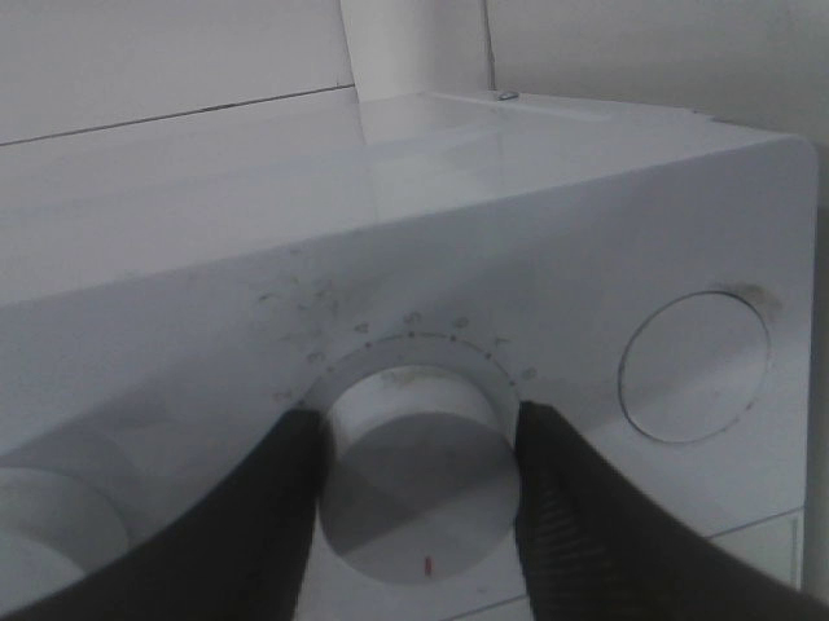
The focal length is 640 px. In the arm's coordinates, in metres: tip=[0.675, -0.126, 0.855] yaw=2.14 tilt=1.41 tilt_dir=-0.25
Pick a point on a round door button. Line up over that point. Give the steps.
Round door button: pixel (693, 369)
Going straight down, the gripper lands at: (415, 452)
Error right in the picture: about -0.007 m (as if seen from straight overhead; perspective puts the point's pixel right of the landing spot)
Error up in the picture: about -0.012 m (as if seen from straight overhead; perspective puts the point's pixel above the landing spot)
Picture right, in the arm's axes = (cos(yaw), sin(yaw)) = (cos(2.14), sin(2.14)) = (-0.539, 0.842)
Picture up, in the arm's axes = (-sin(yaw), cos(yaw)) = (-0.842, -0.539)
Move = error right * picture right + error up * picture up = -0.007 * (-0.539, 0.842) + (-0.012) * (-0.842, -0.539) = (0.014, 0.001) m
Target = tip + move = (0.675, -0.126) + (0.014, 0.001) = (0.689, -0.125) m
Length of the move = sqrt(0.014^2 + 0.001^2) = 0.014 m
Lined up to begin with (within 0.02 m)? 0.014 < 0.02, so yes
